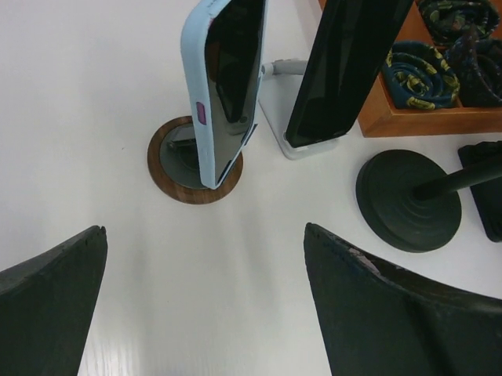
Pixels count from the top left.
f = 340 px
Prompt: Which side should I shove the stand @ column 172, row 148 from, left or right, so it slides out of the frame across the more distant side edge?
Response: Left.

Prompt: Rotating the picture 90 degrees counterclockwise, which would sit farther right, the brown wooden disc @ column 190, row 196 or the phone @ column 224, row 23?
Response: The brown wooden disc.

